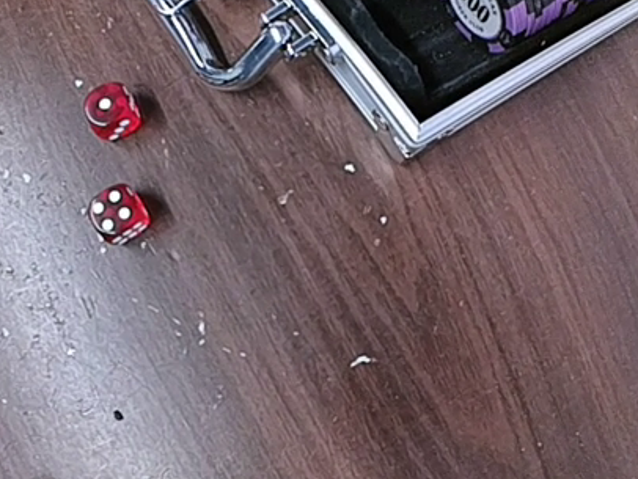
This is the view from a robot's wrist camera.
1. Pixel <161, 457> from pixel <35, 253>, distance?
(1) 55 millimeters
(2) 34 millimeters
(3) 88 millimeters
(3)
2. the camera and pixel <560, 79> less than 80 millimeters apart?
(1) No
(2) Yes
(1)
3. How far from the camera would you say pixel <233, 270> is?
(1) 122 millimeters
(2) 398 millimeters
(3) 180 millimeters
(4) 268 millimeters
(3)
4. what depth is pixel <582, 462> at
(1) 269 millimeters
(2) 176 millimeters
(2)
